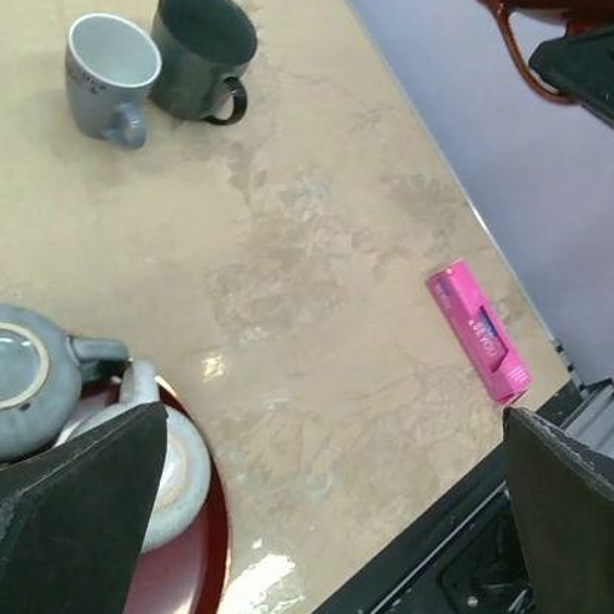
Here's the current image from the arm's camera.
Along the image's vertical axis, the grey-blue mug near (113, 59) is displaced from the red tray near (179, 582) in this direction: up.
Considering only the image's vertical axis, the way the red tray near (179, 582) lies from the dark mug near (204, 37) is down.
